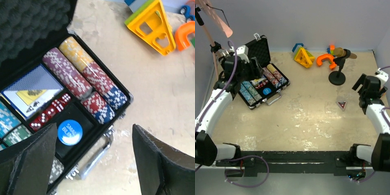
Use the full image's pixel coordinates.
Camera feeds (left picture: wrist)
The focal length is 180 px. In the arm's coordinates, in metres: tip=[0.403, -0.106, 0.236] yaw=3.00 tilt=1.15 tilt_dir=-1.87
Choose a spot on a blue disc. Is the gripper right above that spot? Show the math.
Blue disc: at (69, 132)
Spot straight below the gripper: (61, 140)
Gap right in the image ≈ 0.014 m
Gap up in the image ≈ 0.015 m
Image right, in the arm's axes = (cos(yaw), sin(yaw)) = (cos(3.00), sin(3.00)) = (-0.990, 0.141)
Image up, in the arm's axes = (-sin(yaw), cos(yaw)) = (-0.141, -0.990)
Move = gap right × image right + gap up × image up = 0.014 × (-0.990, 0.141) + 0.015 × (-0.141, -0.990) = (-0.016, -0.013) m
New position = tip + move = (0.403, -0.106) + (-0.016, -0.013) = (0.387, -0.119) m
Distance to move = √((-0.016)² + (-0.013)²) = 0.021 m
Lined up (within 0.02 m)? 0.021 ≥ 0.02, so no
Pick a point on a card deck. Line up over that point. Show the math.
Card deck: at (32, 91)
Spot straight below the gripper: (61, 140)
Gap right in the image ≈ -0.061 m
Gap up in the image ≈ 0.083 m
Image right, in the arm's axes = (cos(yaw), sin(yaw)) = (cos(3.00), sin(3.00)) = (-0.990, 0.141)
Image up, in the arm's axes = (-sin(yaw), cos(yaw)) = (-0.141, -0.990)
Move = gap right × image right + gap up × image up = -0.061 × (-0.990, 0.141) + 0.083 × (-0.141, -0.990) = (0.049, -0.091) m
New position = tip + move = (0.403, -0.106) + (0.049, -0.091) = (0.452, -0.197) m
Distance to move = √(0.049² + (-0.091)²) = 0.103 m
Already lined up (within 0.02 m)? 0.103 ≥ 0.02, so no
